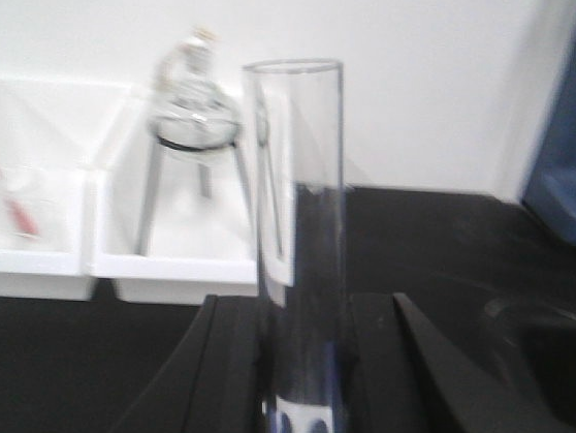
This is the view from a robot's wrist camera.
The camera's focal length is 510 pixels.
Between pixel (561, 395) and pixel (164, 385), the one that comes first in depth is pixel (164, 385).
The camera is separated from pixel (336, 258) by 9.9 centimeters.
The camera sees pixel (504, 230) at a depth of 58.5 centimeters.
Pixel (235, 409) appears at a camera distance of 8.1 centimeters.
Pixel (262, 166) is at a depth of 11.0 centimeters.
